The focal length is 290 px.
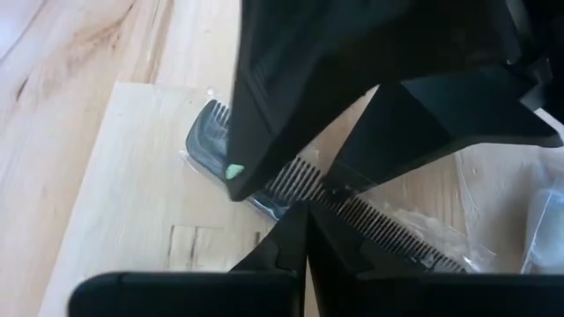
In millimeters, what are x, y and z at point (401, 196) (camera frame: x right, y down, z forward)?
(55, 17, 132)

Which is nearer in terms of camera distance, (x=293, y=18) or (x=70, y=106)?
(x=293, y=18)

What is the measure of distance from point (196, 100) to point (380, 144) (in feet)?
0.303

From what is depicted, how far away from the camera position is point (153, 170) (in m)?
0.131

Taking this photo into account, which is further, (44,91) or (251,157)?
(44,91)

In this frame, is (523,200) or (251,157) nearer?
(251,157)

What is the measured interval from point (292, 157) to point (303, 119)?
0.55 inches

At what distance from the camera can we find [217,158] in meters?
0.125

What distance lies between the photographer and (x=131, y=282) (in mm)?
34

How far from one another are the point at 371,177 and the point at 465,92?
0.140 feet

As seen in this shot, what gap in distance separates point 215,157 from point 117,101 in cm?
6.3

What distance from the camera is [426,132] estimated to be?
10.0 centimetres

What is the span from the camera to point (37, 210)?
0.402 feet

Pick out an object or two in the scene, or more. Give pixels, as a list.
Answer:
- wrapped dark comb [308, 194]

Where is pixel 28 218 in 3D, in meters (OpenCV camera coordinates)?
(-0.110, 0.025, 0.121)

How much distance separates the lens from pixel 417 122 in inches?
4.03

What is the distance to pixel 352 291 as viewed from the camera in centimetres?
5.8

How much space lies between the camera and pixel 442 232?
0.418ft
